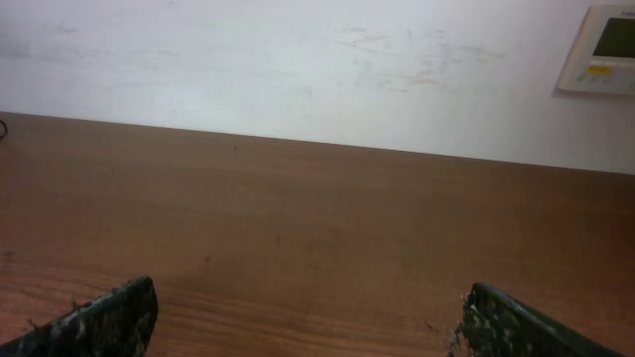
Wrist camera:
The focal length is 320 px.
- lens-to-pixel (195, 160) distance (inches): 21.2
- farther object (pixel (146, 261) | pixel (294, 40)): pixel (294, 40)
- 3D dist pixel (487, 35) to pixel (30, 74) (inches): 33.7
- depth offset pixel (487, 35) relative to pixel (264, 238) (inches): 5.2
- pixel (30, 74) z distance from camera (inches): 25.2
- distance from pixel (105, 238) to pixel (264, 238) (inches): 7.0
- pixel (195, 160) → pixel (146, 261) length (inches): 9.4
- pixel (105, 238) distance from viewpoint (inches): 14.2
